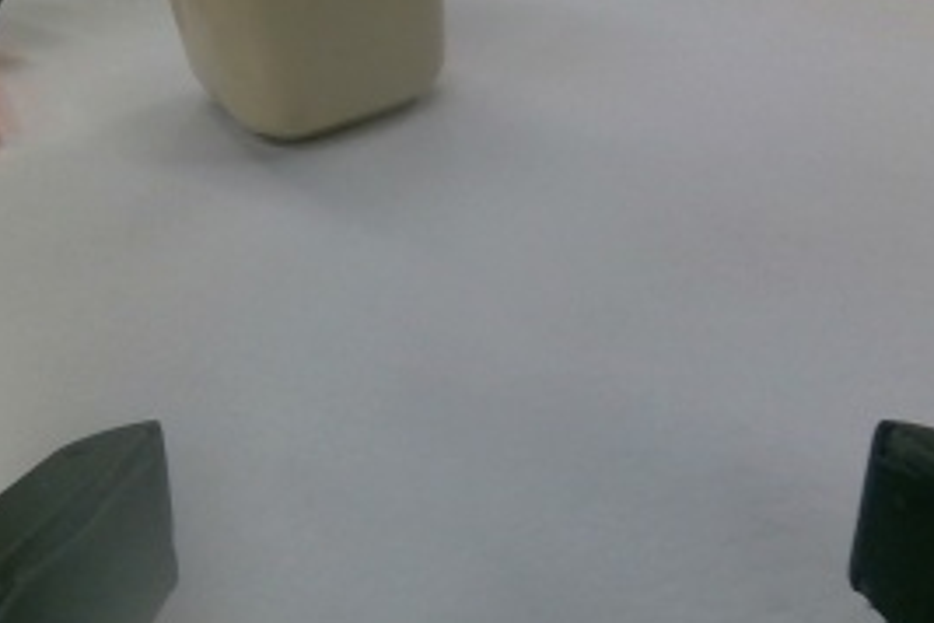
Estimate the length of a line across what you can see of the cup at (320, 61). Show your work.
Physical size ≈ 8.9 cm
Opposite edges: (190, 61), (442, 61)
Size in pixels = 442 - 190 = 252 px
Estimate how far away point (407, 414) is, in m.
0.17
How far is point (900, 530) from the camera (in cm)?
8.3
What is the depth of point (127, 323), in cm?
20.1
